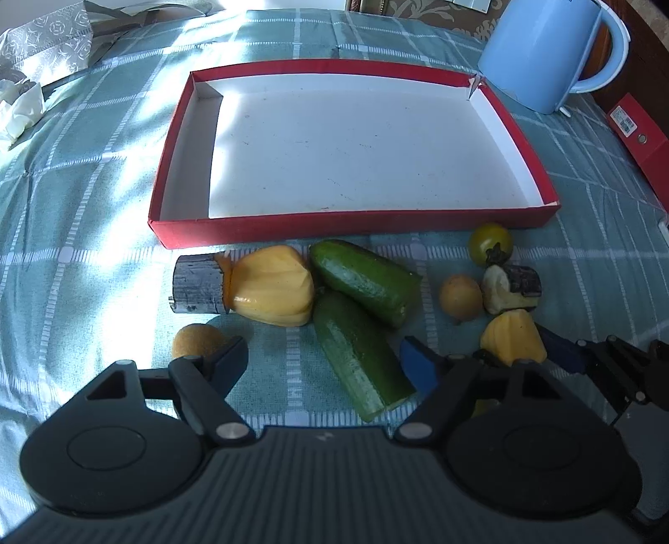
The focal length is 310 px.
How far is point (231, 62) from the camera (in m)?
0.31
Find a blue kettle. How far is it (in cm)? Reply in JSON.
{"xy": [537, 50], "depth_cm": 27.8}
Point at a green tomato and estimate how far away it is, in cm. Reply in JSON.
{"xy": [491, 242], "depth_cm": 19.2}
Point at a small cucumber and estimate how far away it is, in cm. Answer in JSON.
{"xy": [366, 365], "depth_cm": 15.0}
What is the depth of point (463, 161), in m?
0.26
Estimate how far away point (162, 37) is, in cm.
34.3
